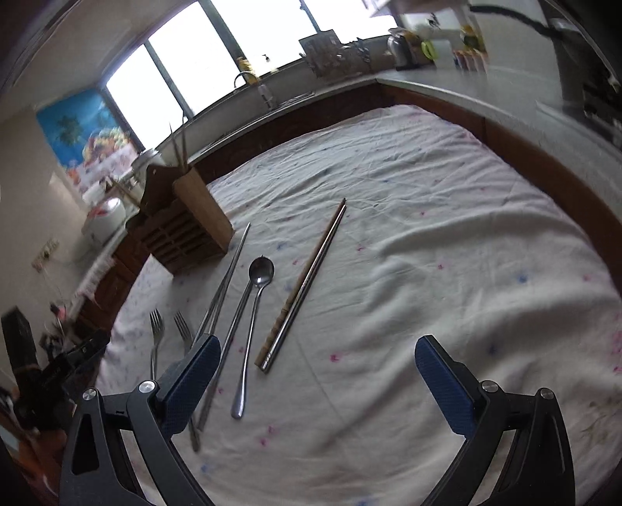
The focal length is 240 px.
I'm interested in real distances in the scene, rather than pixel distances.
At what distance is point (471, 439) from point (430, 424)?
89 millimetres

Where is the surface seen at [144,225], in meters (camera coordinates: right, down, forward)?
(-0.267, -0.064, 0.301)

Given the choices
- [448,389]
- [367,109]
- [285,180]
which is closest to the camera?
[448,389]

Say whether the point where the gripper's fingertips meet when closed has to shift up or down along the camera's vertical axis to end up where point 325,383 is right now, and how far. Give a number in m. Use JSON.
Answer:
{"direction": "down", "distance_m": 0.049}

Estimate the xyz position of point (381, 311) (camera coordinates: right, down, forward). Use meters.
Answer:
(0.052, 0.036, 0.182)

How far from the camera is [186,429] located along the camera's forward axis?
0.553 ft

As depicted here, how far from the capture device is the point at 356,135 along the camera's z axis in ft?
1.505

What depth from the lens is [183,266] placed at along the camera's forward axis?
36.6 cm

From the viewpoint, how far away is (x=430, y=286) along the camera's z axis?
6.95 inches

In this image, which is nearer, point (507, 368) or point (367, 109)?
point (507, 368)

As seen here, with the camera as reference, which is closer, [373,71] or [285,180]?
[285,180]

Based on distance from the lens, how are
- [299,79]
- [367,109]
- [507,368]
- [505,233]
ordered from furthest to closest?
[299,79], [367,109], [505,233], [507,368]

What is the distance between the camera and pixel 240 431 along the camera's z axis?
155 mm

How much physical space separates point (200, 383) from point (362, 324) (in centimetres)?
13.1

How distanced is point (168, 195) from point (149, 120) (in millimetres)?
2207

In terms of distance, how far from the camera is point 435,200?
0.774ft

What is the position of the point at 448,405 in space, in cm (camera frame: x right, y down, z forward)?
(5.1, 5.3, 7.0)

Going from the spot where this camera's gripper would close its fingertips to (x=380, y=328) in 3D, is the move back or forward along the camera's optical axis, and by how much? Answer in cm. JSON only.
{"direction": "forward", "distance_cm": 4.4}

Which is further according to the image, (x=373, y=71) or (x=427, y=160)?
(x=373, y=71)

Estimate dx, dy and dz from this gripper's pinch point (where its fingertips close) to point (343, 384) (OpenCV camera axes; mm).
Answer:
(19, 47, 26)

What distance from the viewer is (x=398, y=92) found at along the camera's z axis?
0.728 metres

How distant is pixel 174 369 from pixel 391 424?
0.128m

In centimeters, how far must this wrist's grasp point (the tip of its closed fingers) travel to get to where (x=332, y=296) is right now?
8.6

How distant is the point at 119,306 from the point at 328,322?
1109 mm

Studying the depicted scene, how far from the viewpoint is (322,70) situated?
1140 millimetres

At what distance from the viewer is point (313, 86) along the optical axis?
1.364 metres

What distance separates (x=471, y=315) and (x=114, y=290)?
1.230 meters
